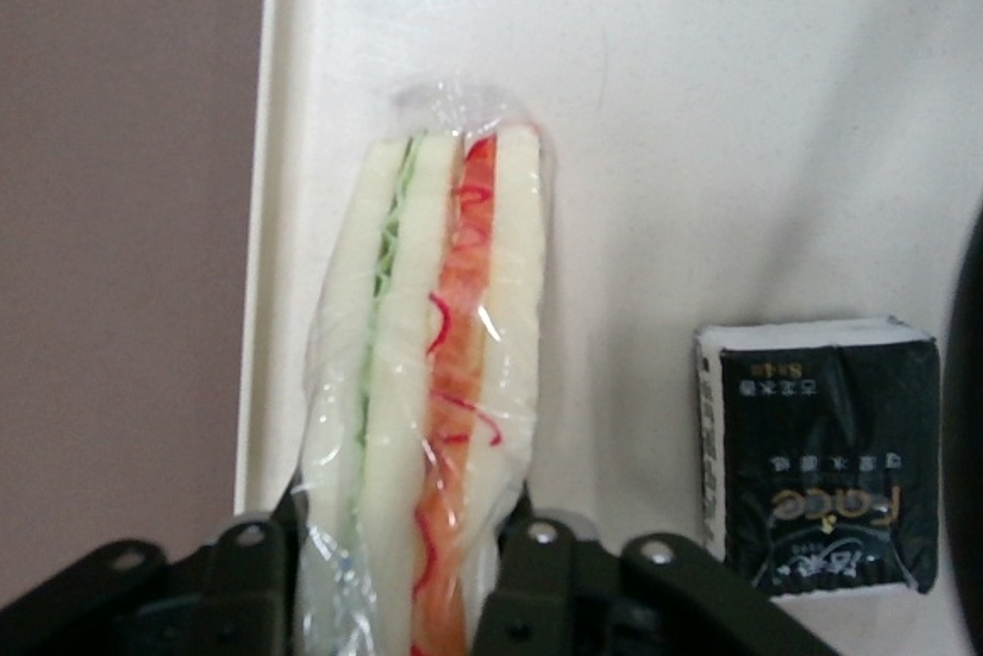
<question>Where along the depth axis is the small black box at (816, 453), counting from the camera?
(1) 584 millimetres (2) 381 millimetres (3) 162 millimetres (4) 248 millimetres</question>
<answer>(3) 162 millimetres</answer>
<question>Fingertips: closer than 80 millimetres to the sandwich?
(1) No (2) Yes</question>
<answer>(2) Yes</answer>
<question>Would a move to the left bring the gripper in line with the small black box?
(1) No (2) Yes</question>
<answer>(1) No</answer>
